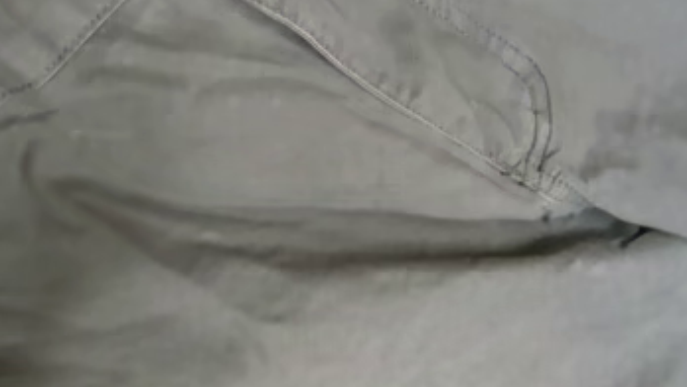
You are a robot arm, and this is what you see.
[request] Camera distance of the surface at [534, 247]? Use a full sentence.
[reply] Looking through the camera, the surface at [534, 247] is about 32 cm away.
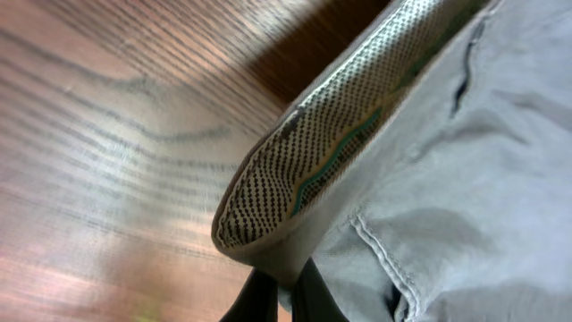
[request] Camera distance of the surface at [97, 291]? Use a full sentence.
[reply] Looking through the camera, the surface at [97, 291] is about 17 cm away.
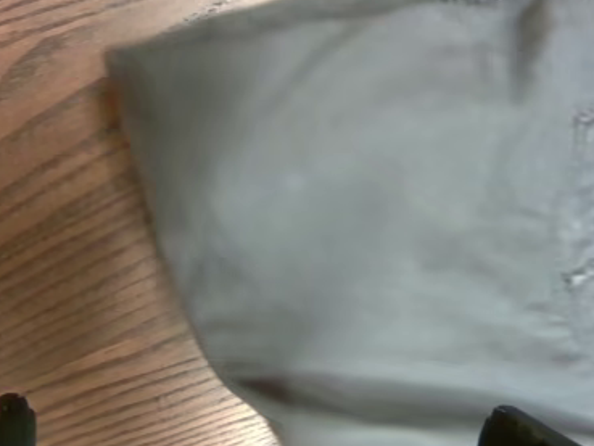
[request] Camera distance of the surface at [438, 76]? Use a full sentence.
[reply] Looking through the camera, the surface at [438, 76] is about 22 cm away.
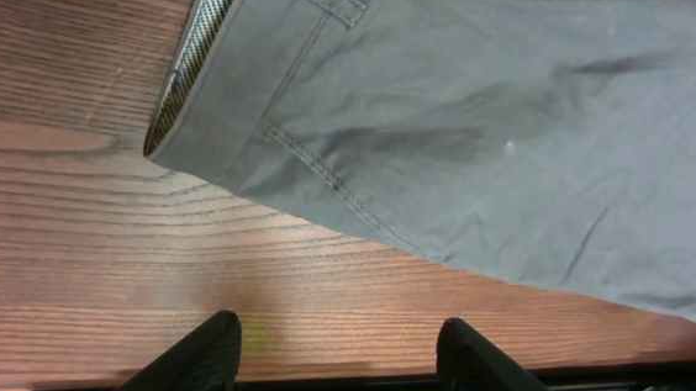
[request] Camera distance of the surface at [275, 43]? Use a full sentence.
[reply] Looking through the camera, the surface at [275, 43] is about 18 cm away.
